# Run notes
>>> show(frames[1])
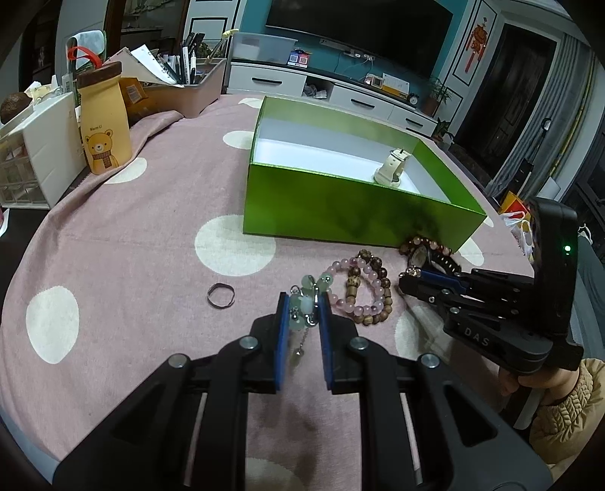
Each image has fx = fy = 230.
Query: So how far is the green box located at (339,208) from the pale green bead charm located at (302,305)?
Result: Best guess: 0.098 m.
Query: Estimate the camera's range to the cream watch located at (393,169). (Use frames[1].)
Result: The depth is 0.290 m.
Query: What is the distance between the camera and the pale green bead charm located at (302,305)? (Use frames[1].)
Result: About 0.125 m.
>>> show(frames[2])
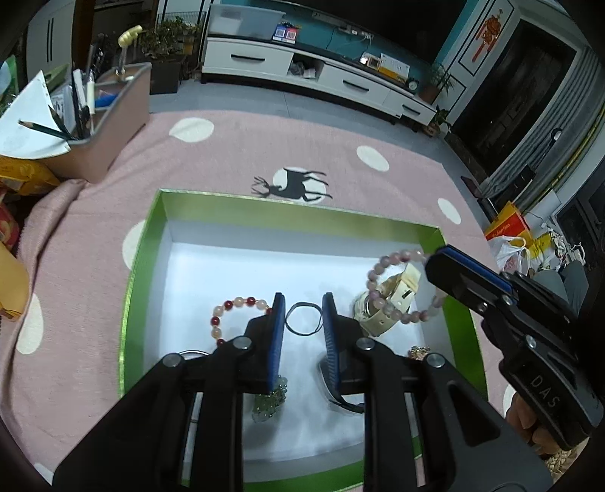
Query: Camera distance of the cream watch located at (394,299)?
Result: 0.175 m or so.
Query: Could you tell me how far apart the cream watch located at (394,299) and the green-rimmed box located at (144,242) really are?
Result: roughly 0.188 m
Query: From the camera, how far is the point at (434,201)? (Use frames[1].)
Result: Maybe 0.192 m.
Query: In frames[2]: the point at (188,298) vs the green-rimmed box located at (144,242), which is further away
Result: The farther one is the point at (188,298).
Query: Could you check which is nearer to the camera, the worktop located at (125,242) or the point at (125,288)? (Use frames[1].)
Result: The point at (125,288) is nearer.
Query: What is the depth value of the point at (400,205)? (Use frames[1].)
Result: Somewhere near 0.195 m.
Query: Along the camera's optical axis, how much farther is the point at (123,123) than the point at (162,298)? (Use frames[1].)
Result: Approximately 0.053 m.
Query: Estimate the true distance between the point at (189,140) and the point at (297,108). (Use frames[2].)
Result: Close to 1.337 m.
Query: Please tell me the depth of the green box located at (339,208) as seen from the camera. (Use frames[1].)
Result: 0.193 m, roughly.
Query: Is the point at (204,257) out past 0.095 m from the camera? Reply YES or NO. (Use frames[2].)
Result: YES
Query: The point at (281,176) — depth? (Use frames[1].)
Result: Its depth is about 0.164 m.
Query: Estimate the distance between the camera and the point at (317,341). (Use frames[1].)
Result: It's 0.158 m away.
